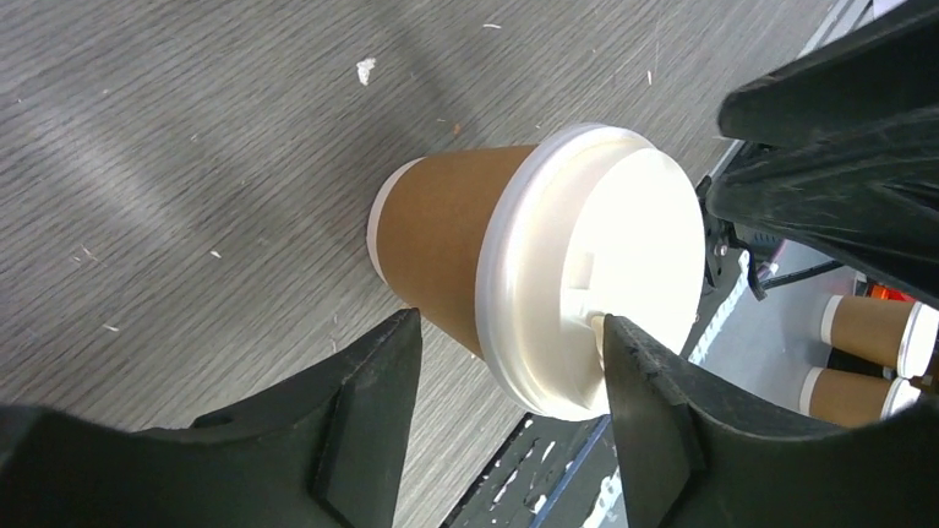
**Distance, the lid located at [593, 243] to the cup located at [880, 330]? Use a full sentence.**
The distance separating the lid located at [593, 243] and the cup located at [880, 330] is roughly 611 mm.

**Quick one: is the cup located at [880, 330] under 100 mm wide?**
Yes.

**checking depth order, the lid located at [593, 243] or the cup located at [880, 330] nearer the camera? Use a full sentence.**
Between the lid located at [593, 243] and the cup located at [880, 330], the one that comes first in depth is the lid.

